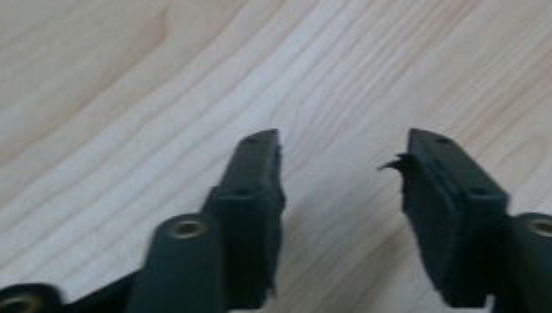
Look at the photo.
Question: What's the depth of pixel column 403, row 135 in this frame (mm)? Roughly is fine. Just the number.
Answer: 129

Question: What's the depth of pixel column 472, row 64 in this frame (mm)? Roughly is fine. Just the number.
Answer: 140

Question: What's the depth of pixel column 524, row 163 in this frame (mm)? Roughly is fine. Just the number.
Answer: 121

